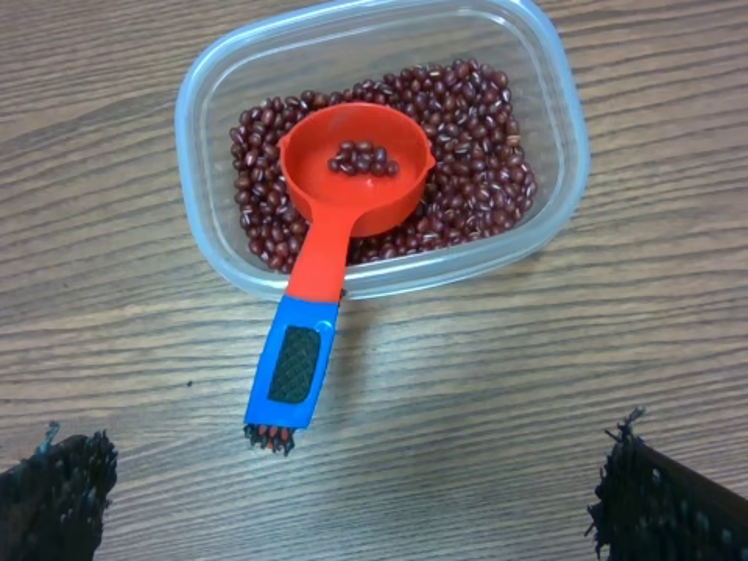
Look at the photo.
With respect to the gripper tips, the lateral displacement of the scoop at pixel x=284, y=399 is 26 mm to the left.
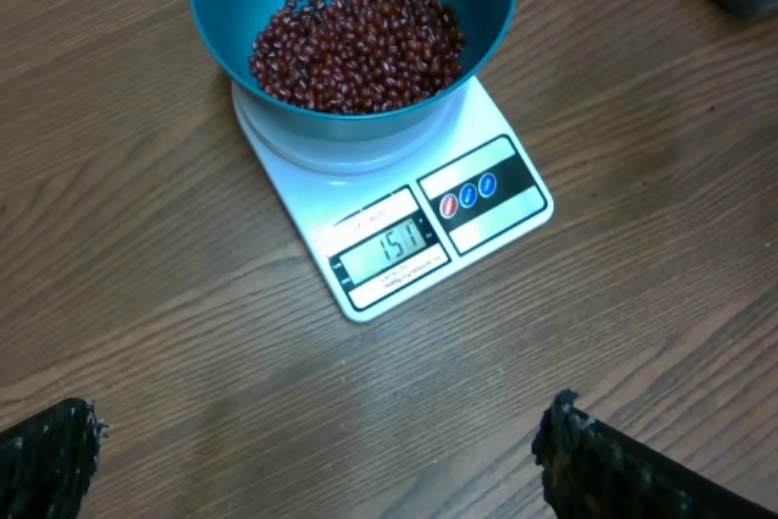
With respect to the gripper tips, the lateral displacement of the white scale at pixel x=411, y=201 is 55 mm to the right.
